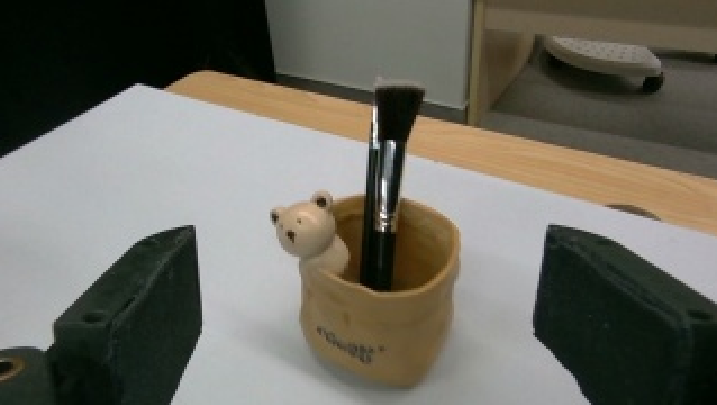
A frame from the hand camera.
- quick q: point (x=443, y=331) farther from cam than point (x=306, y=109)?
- no
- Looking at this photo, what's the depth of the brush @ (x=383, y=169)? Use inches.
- ~9.8 in
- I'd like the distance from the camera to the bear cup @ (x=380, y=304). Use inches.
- ~8.4 in
